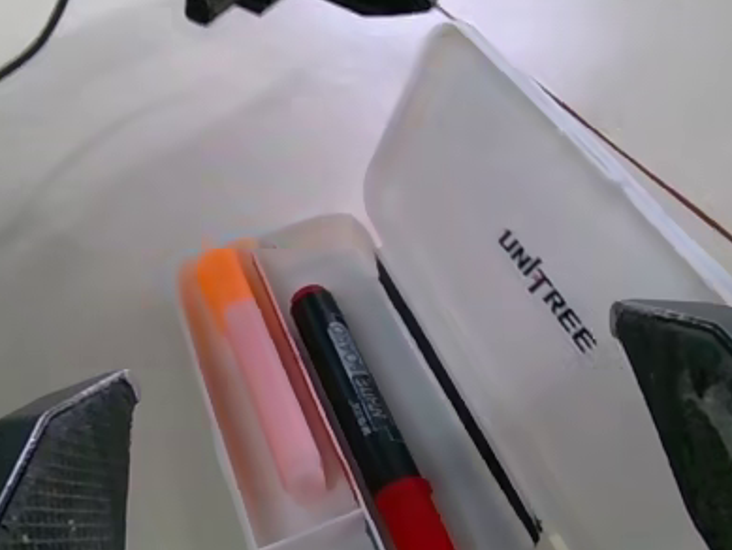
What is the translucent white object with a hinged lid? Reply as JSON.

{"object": "pencil case"}

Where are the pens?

Inside the open case

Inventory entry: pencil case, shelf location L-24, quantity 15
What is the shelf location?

L-24

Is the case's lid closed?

No, the lid is open.

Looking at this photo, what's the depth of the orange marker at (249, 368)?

Measured from the camera, the orange marker at (249, 368) is 260 mm away.

